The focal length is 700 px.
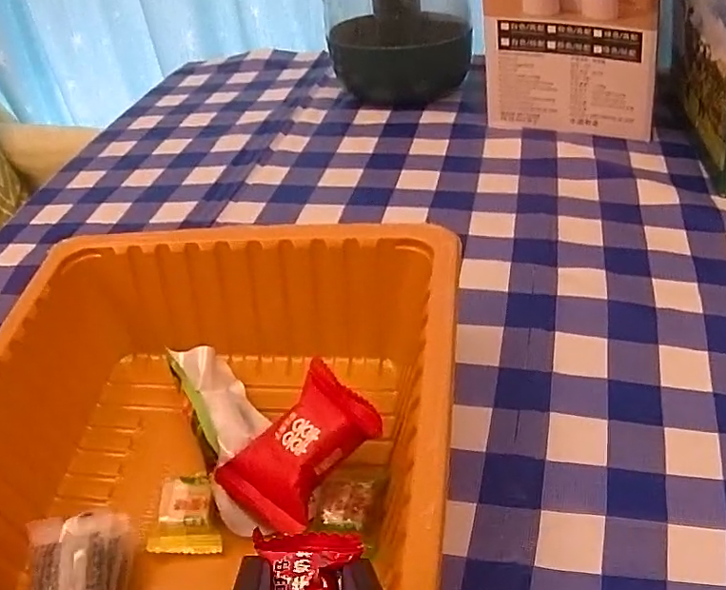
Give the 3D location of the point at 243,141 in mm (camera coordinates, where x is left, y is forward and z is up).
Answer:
(98, 583, 130)

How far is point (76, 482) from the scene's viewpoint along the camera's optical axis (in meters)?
0.317

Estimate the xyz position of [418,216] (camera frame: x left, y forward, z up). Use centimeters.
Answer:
(-3.6, 45.7, 5.1)

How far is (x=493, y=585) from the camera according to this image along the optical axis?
0.849ft

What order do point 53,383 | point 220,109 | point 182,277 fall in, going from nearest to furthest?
point 53,383
point 182,277
point 220,109

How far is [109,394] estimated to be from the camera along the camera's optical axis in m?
0.361

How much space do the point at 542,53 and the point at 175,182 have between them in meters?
0.299

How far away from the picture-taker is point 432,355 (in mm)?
272

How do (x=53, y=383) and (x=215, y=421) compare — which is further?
(x=53, y=383)

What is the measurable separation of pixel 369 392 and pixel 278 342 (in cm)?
5.7

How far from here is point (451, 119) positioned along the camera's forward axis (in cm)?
57.5

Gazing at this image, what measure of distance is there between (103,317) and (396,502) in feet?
0.673

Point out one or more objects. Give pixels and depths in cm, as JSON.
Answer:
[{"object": "white box", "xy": [572, 18], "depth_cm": 49.1}, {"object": "dark jar", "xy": [398, 9], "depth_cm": 57.8}]

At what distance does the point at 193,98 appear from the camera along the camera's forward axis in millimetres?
685

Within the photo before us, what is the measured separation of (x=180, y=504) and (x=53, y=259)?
157 mm

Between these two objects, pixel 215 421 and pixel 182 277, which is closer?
pixel 215 421

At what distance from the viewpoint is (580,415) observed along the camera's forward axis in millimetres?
322

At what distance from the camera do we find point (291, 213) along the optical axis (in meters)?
0.477
